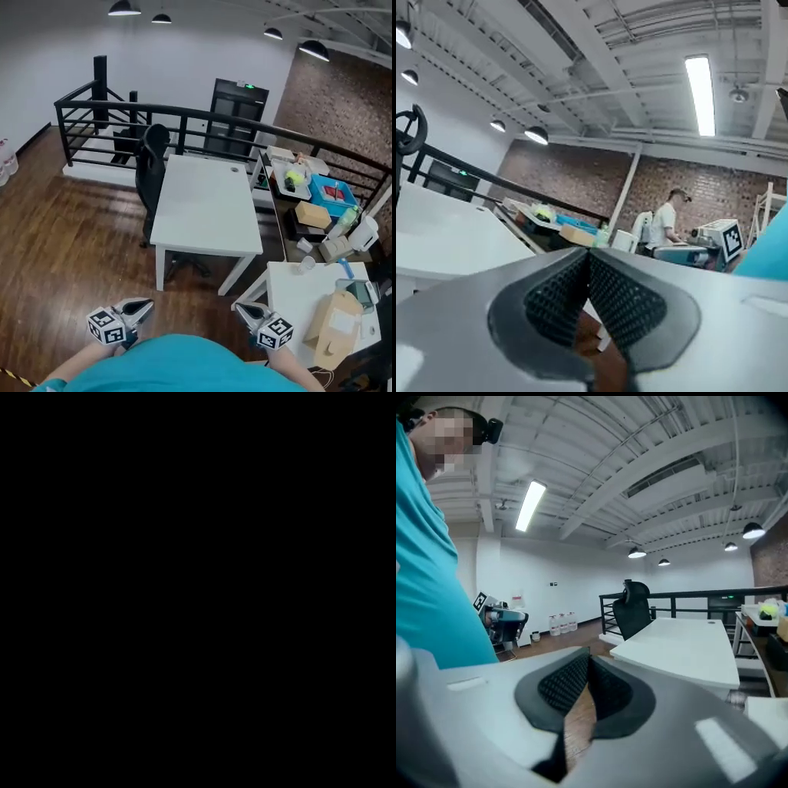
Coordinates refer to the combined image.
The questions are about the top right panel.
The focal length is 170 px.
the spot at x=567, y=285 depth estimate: 9 centimetres
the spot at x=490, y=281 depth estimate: 7 centimetres
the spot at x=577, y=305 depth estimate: 11 centimetres
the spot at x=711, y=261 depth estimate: 27 centimetres
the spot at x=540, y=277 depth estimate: 8 centimetres
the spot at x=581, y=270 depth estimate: 11 centimetres
